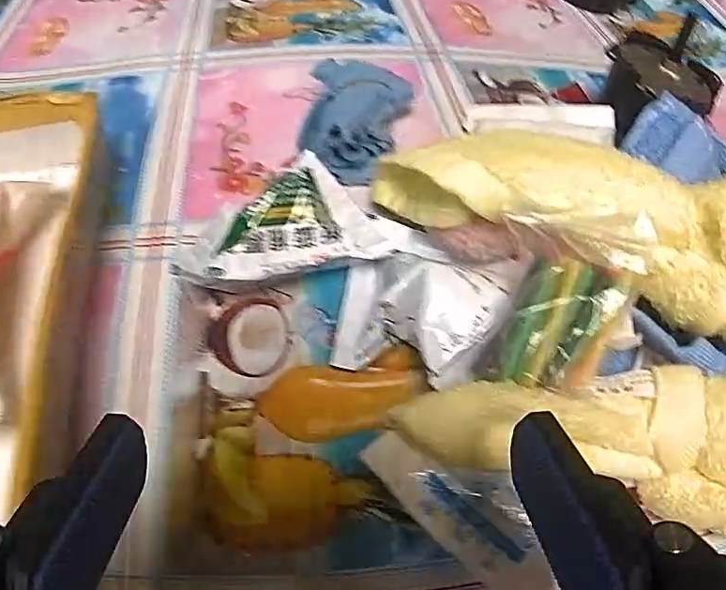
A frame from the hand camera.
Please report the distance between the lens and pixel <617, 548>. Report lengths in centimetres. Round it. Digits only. 7
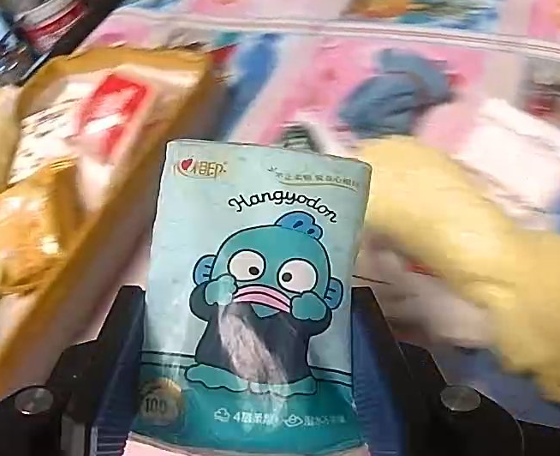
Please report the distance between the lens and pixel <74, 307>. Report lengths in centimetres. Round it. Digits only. 27
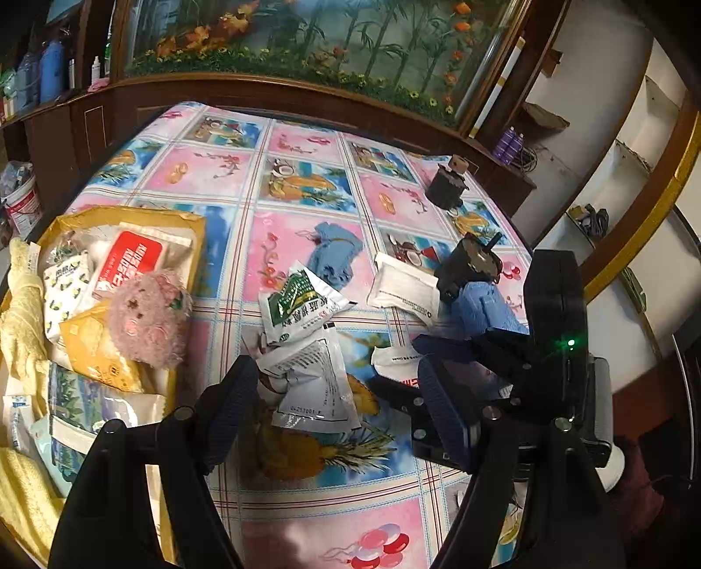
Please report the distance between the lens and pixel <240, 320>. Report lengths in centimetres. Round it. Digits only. 20
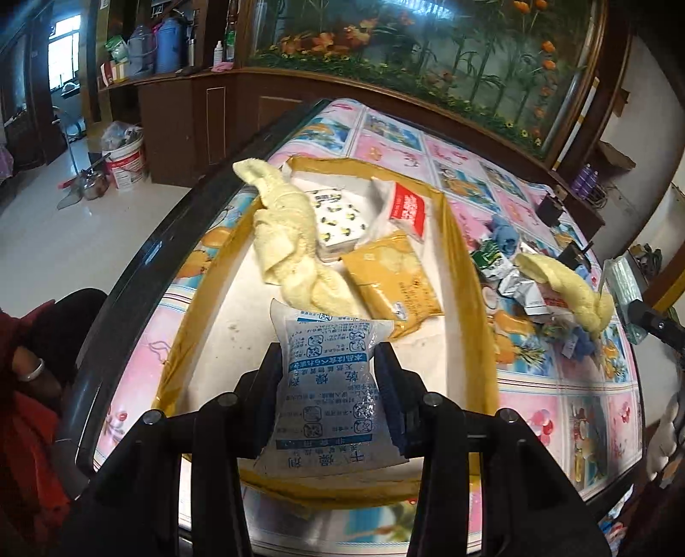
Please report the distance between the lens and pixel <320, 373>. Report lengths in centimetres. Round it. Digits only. 10
